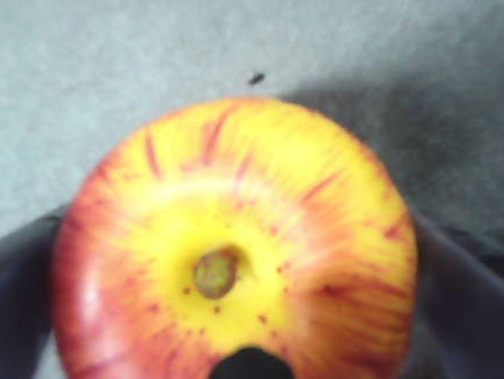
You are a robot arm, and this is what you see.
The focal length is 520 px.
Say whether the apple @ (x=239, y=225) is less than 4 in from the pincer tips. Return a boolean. true
